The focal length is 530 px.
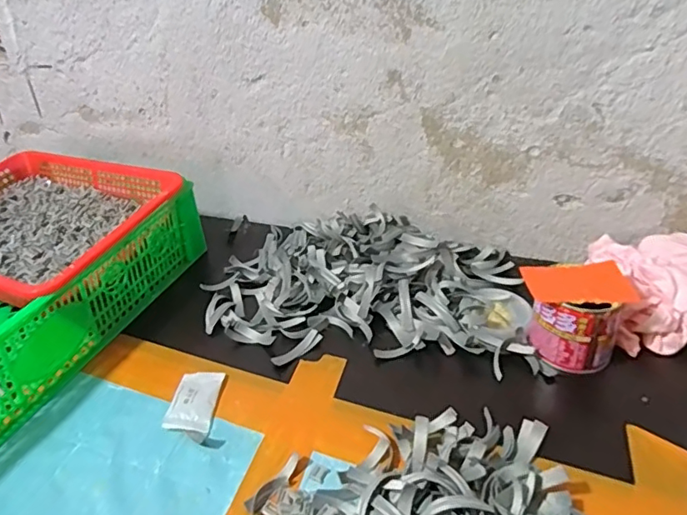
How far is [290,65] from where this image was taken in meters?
0.591

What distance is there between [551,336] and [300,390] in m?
0.224

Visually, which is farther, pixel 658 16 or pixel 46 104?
pixel 46 104

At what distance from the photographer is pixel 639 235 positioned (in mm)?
593

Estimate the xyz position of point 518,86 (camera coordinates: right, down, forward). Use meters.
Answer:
(0.169, -0.173, 0.540)

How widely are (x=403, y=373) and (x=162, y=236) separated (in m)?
0.302

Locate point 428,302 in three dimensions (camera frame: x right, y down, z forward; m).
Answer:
(0.080, 0.042, 0.550)

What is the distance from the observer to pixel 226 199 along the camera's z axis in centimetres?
73.6

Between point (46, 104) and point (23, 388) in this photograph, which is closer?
point (23, 388)

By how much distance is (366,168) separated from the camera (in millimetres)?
638

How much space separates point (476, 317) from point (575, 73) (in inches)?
9.78

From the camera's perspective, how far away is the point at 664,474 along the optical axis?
42.3cm

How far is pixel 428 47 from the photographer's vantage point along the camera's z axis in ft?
1.771

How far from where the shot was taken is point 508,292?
56.8 cm

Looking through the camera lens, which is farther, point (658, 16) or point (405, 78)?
point (405, 78)

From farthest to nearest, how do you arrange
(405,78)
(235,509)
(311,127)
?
(311,127) > (405,78) > (235,509)

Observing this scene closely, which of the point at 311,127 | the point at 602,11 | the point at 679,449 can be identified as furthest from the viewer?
the point at 311,127

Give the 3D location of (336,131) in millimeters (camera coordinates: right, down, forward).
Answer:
(-11, -152, 622)

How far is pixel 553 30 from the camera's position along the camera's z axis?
1.651ft

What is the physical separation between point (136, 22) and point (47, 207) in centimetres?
26.3

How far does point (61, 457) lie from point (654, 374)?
51.3 cm

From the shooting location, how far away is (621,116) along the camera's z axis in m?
0.532

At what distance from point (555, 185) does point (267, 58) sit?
34.5 cm
